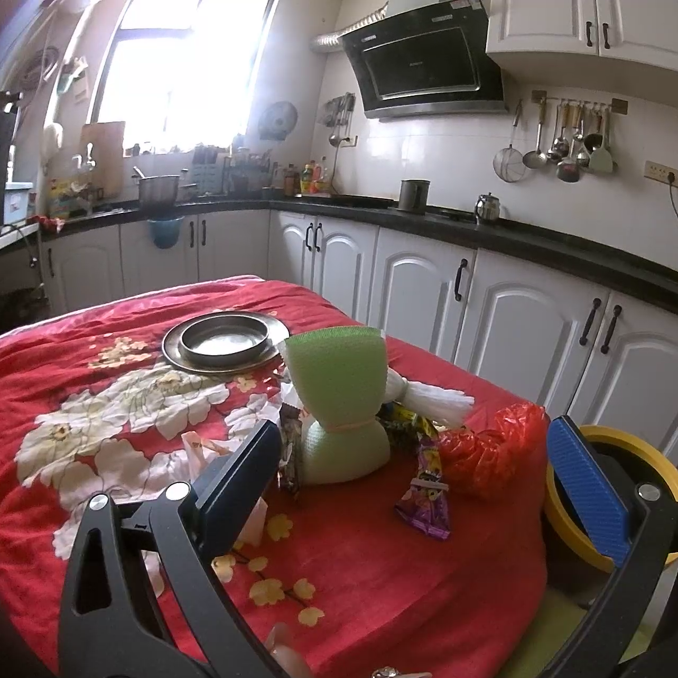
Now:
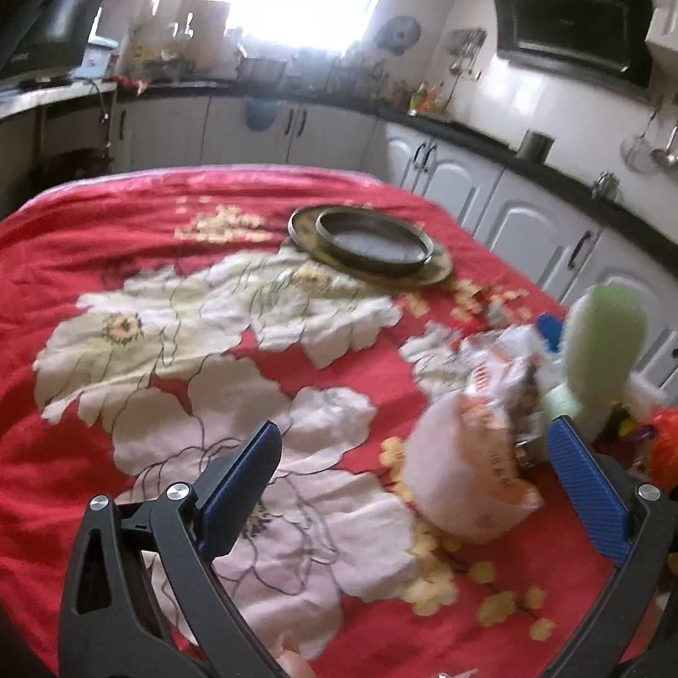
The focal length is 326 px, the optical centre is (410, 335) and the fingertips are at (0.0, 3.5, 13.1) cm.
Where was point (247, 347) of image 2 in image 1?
[124, 433]
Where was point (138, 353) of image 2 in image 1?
[69, 444]
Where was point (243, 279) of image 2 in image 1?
[128, 391]
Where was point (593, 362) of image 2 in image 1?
[312, 397]
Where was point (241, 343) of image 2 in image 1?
[122, 430]
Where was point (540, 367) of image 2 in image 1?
[301, 410]
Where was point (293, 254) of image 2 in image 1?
[162, 366]
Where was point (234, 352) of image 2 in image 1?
[117, 436]
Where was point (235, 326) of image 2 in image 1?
[120, 422]
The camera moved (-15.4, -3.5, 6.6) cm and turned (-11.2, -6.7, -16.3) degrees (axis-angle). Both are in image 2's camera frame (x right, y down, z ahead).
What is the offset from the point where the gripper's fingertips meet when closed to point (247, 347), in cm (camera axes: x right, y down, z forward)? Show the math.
In image 1: (124, 433)
Lens distortion: too large to triangulate
Estimated depth ≈ 17.9 cm
Right of the camera ≈ -9.9 cm
Down from the camera ≈ 0.7 cm
From the fingertips = (right, down, depth) − fingertips = (-9.9, 0.7, 17.9) − (0.0, 3.5, 13.1) = (-9.9, -2.8, 4.8) cm
Would the fingertips close on that exact spot? no
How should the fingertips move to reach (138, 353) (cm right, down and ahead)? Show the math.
In image 1: (69, 444)
Lens distortion: too large to triangulate
Estimated depth ≈ 14.2 cm
Right of the camera ≈ -16.1 cm
Down from the camera ≈ 1.0 cm
From the fingertips = (right, down, depth) − fingertips = (-16.1, 1.0, 14.2) − (0.0, 3.5, 13.1) = (-16.1, -2.5, 1.1) cm
Would the fingertips close on that exact spot? no
